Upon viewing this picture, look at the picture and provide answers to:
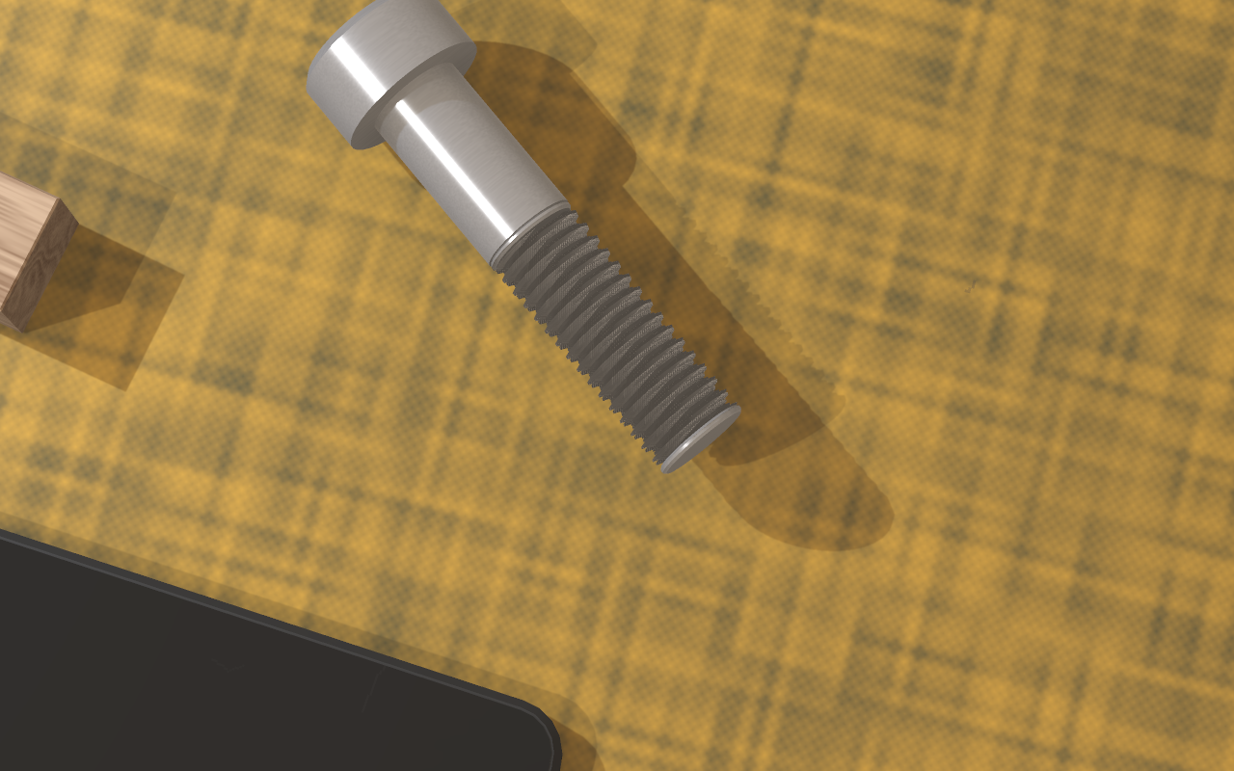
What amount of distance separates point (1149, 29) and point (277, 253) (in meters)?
0.179

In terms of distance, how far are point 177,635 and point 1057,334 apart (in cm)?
17.9

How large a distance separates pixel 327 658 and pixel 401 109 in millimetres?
105

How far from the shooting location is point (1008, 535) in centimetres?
53.8

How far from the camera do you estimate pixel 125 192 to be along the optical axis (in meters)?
0.550

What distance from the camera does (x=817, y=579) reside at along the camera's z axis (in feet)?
1.759

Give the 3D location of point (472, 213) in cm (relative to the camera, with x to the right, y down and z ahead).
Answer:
(-2.7, -3.2, 52.6)

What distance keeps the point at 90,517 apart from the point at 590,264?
10.8 centimetres

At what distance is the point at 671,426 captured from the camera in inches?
20.50

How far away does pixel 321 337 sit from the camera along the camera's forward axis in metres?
0.545

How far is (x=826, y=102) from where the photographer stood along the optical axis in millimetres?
554

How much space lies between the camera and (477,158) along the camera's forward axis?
1.724 feet

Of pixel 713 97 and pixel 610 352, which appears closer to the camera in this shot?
pixel 610 352

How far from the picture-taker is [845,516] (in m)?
0.539

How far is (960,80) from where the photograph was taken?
1.822 ft

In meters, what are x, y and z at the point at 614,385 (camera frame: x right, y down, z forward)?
(0.000, 0.000, 0.523)

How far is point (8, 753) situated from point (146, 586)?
0.131 ft

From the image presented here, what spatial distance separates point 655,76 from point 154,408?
118 millimetres

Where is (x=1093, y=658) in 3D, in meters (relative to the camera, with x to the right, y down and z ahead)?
(0.091, 0.052, 0.534)
